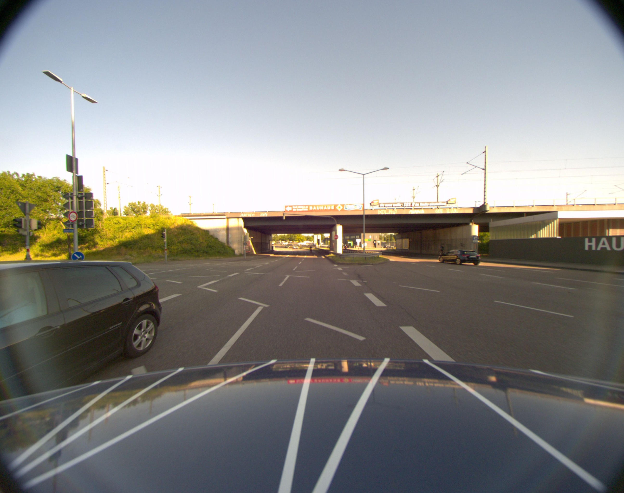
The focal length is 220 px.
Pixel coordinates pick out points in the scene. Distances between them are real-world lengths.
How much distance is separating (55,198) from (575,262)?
47.5 meters

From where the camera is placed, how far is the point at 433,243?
4175 centimetres

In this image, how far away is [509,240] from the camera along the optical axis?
26.7 m

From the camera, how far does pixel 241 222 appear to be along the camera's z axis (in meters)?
35.3

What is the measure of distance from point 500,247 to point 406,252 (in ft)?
70.9

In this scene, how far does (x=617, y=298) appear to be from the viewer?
744cm

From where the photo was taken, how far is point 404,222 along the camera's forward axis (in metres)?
34.1

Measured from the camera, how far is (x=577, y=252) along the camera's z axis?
19.8 metres

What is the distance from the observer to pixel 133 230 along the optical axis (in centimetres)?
3179

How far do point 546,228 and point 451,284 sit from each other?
22.1 meters

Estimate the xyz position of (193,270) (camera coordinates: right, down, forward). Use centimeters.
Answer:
(-852, 155, 1566)

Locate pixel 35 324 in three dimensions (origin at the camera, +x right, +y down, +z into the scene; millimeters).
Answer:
(-2649, 719, 2094)

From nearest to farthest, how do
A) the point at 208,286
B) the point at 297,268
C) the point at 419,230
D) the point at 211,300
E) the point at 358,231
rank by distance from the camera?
1. the point at 211,300
2. the point at 208,286
3. the point at 297,268
4. the point at 419,230
5. the point at 358,231

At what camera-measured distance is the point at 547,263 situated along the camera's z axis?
68.5 ft

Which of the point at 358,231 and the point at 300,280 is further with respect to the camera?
the point at 358,231

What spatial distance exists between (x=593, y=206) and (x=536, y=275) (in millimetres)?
29045

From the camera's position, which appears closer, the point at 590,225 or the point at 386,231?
the point at 590,225

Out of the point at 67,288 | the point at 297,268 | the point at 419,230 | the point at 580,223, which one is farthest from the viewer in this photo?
the point at 419,230

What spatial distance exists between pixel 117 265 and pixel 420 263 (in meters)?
29.1

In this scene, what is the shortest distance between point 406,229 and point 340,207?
2100 cm

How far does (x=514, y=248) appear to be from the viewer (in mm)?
25998

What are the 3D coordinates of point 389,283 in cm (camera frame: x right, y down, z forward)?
(347, 156, 997)

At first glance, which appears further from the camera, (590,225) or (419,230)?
(419,230)
